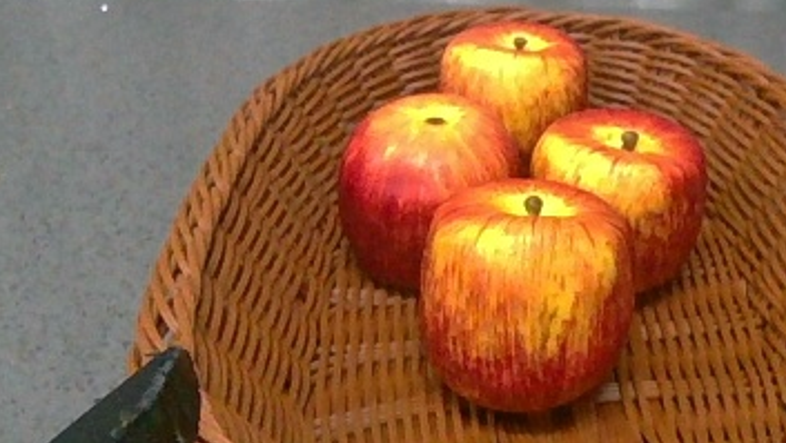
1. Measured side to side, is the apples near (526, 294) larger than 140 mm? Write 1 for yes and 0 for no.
0
